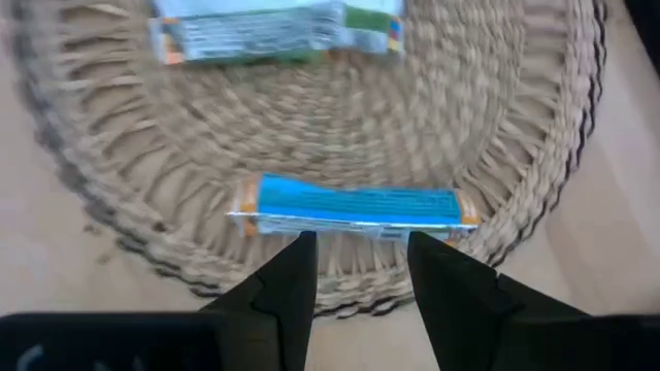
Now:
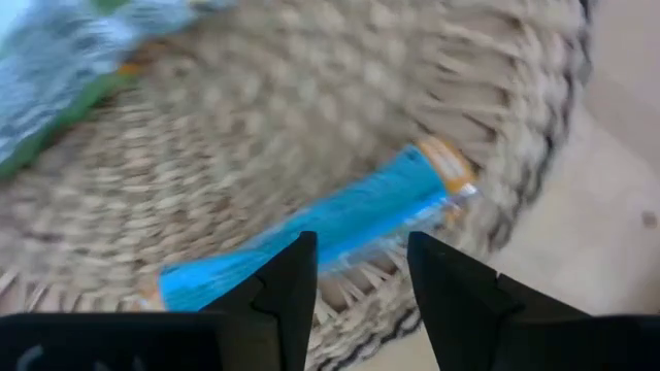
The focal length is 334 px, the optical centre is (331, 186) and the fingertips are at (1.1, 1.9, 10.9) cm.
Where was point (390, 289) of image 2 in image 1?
[385, 275]
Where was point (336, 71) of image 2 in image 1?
[429, 126]
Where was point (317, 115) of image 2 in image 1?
[403, 143]
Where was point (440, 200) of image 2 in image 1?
[456, 225]
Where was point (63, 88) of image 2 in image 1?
[291, 42]
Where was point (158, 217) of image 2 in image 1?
[274, 144]
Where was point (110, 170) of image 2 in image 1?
[268, 99]
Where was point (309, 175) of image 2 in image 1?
[378, 174]
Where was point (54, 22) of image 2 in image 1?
[321, 14]
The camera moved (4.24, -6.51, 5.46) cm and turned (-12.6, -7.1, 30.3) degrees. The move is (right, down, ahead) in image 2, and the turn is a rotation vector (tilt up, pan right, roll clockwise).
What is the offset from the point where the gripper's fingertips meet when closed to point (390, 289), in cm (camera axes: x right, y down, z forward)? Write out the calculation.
Match in image 1: (385, 275)
Lens distortion: small
With the camera's turn undone = (385, 275) rotated by (12.6, 7.1, -30.3) degrees = (444, 154)
Shift in y = 154 - 289 = -135 px
Pixels from centre = 154 - 186 = -32 px
Depth = (focal length · move down - pixels from centre · move ahead) / shift = (334 · (-6.51) - (-32) · 5.46) / (-135) = (-2174.34 - (-174.72)) / (-135) = -1999.62 / (-135) = 14.8 cm
Right of the camera = (x - centre x) · depth / focal length = (390 - 331) · 14.8 / 334 = 2.6 cm
Down from the camera = (y - centre y) · depth / focal length = (289 - 186) · 14.8 / 334 = 4.6 cm
From the fingertips = (right, down, depth) - fingertips = (2.6, 4.6, 14.8) - (1.1, 1.9, 10.9) = (1.5, 2.7, 3.9) cm
Is that point where the fingertips would close? no
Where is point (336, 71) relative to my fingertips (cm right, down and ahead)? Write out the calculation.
Match in image 1: (429, 126)
Lens distortion: small
With the camera's turn undone = (429, 126) rotated by (12.6, 7.1, -30.3) degrees = (414, -15)
Shift in y = -15 - 71 = -86 px
Pixels from centre = -15 - 186 = -201 px
Depth = (focal length · move down - pixels from centre · move ahead) / shift = (334 · (-6.51) - (-201) · 5.46) / (-86) = (-2174.34 - (-1097.46)) / (-86) = -1076.88 / (-86) = 12.5 cm
Right of the camera = (x - centre x) · depth / focal length = (336 - 331) · 12.5 / 334 = 0.2 cm
Down from the camera = (y - centre y) · depth / focal length = (71 - 186) · 12.5 / 334 = -4.3 cm
From the fingertips = (right, down, depth) - fingertips = (0.2, -4.3, 12.5) - (1.1, 1.9, 10.9) = (-0.9, -6.2, 1.6) cm
Is that point where the fingertips would close? no
